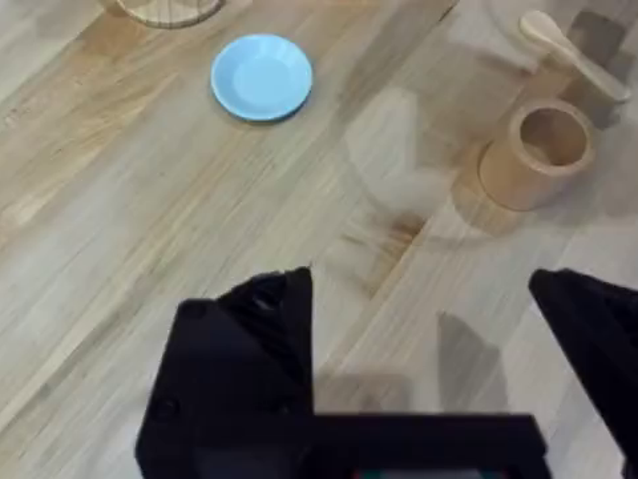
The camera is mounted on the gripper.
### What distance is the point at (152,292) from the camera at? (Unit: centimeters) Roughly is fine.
approximately 33 centimeters

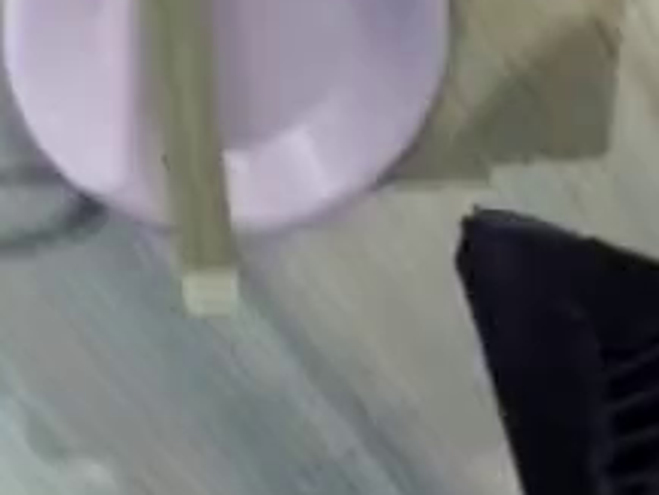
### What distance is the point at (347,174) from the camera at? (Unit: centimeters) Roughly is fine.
approximately 21 centimeters

